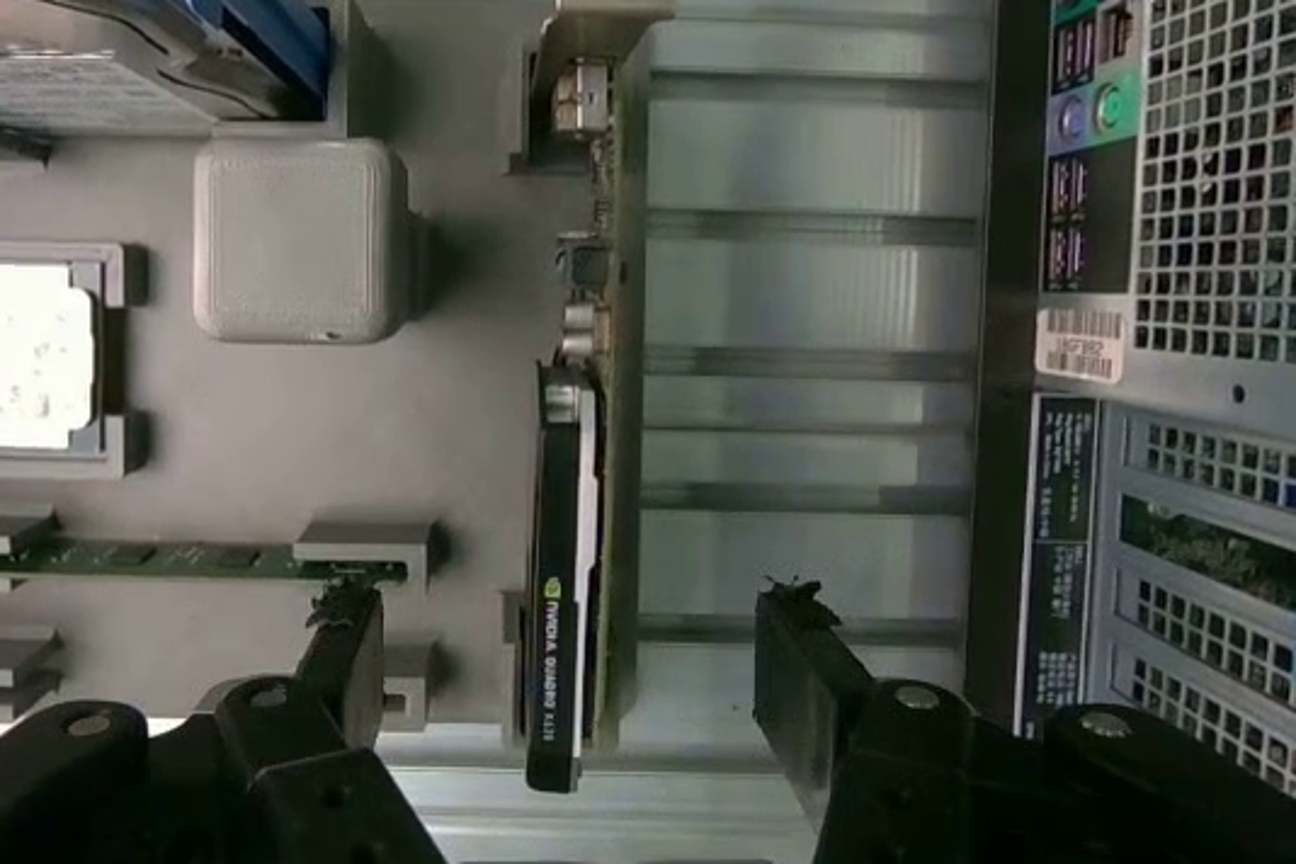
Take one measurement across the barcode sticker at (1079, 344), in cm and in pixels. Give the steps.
Physical size ≈ 1.7 cm
Edges: (1077, 378), (1082, 310)
Size in pixels = sqrt((1082 - 1077)^2 + (378 - 310)^2) = 68 px
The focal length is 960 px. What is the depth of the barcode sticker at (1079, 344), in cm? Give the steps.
Distance = focal length * physical size / size in pixels = 960 * 1.7 / 68 = 24.0 cm
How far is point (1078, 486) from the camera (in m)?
0.26
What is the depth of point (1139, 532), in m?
0.24
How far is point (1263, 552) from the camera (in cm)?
20.3
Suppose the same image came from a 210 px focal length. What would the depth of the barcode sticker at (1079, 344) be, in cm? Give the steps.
Distance = focal length * physical size / size in pixels = 210 * 1.7 / 68 = 5.2 cm
